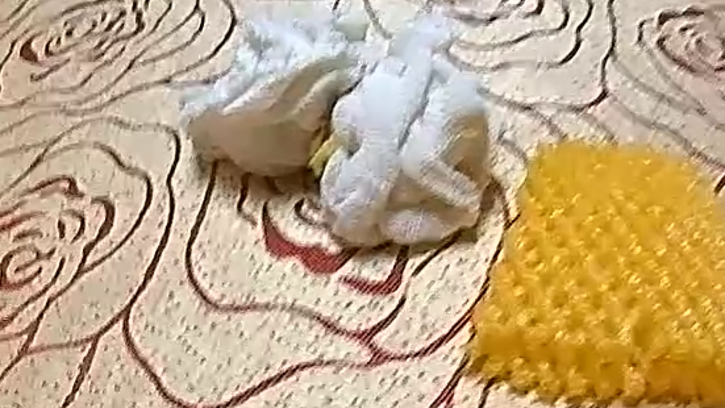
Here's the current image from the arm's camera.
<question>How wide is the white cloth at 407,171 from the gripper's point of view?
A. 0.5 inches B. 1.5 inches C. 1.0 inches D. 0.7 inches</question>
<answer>B</answer>
